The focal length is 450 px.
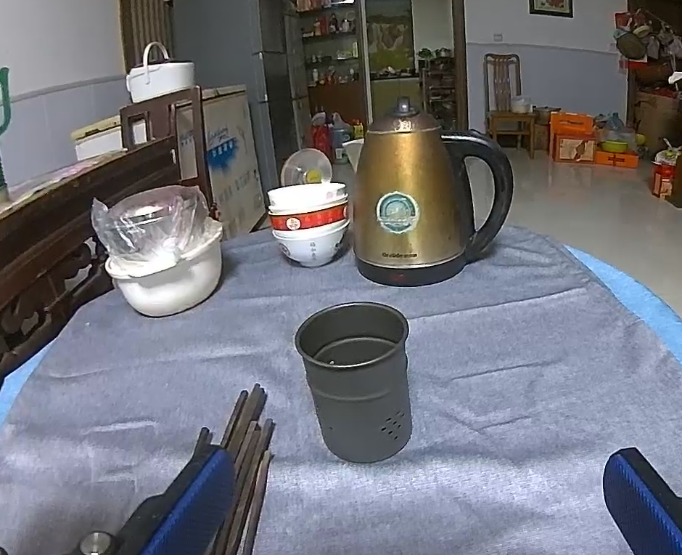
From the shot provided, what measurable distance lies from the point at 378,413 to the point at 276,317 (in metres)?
0.27

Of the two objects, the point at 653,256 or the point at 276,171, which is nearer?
the point at 653,256

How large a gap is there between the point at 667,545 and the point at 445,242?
1.684 ft

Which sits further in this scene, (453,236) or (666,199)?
(666,199)

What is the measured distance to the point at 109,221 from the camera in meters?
0.55

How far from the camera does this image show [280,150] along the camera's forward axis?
10.239 feet

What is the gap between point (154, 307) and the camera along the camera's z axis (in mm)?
582

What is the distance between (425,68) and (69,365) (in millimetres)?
5019

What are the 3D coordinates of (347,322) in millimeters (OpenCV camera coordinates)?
(5, 35, 351)

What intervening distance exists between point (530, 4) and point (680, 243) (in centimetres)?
323.7

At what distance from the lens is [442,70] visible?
4.63 metres

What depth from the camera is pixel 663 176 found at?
8.591 ft

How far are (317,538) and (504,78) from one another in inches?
185.46

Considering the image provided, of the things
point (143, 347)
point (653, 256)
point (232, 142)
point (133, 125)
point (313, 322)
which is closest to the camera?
point (313, 322)

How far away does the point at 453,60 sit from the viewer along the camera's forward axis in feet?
14.85

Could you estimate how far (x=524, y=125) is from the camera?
13.444 ft

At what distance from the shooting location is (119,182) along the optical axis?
2.683 feet

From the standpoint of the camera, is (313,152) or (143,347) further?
(313,152)

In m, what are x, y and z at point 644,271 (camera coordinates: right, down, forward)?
(1.397, -0.057, 1.728)

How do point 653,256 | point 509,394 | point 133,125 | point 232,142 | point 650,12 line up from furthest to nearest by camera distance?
point 650,12 → point 232,142 → point 653,256 → point 133,125 → point 509,394

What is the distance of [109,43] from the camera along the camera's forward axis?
2065mm

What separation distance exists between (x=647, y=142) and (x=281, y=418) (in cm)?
491.6

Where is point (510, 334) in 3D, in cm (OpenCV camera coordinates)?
(18.0, 6.0, 44.9)
